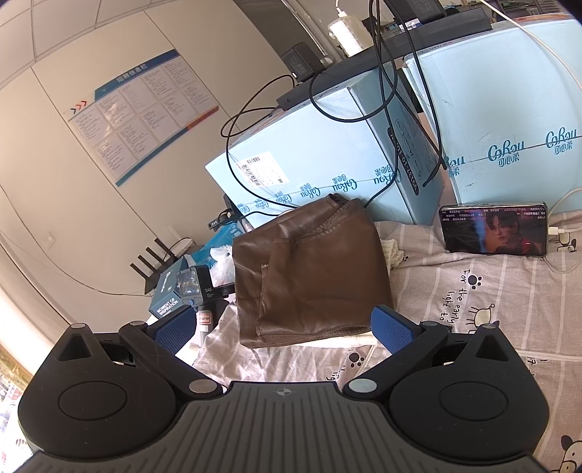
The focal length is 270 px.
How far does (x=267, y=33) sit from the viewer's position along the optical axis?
255.8 cm

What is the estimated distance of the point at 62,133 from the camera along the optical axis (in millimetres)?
1349

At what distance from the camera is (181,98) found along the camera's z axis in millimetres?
1951

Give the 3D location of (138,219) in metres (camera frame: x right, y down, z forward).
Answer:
(-1.022, -0.160, 1.745)

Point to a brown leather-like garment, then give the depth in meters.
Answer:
(309, 269), 0.401 meters

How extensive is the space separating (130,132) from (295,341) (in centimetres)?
201.8

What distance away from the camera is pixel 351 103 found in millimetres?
303

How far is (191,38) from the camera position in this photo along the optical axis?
1966 millimetres

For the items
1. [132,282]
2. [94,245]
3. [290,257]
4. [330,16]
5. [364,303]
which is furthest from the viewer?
[330,16]

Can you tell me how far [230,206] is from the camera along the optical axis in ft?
2.522

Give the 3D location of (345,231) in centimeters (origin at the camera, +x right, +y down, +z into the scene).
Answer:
(9.4, -1.6, 39.3)

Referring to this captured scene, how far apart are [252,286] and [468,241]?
0.344 m

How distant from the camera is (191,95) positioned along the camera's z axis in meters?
2.004

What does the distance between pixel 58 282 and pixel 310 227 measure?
180.0 cm

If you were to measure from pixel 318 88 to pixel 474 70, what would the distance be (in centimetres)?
23.5

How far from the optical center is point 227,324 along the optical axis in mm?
491

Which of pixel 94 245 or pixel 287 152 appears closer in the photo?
pixel 287 152

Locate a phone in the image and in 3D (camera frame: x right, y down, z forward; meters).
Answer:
(495, 235), at (0.278, -0.009, 0.274)

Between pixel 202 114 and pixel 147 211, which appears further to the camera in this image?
pixel 202 114
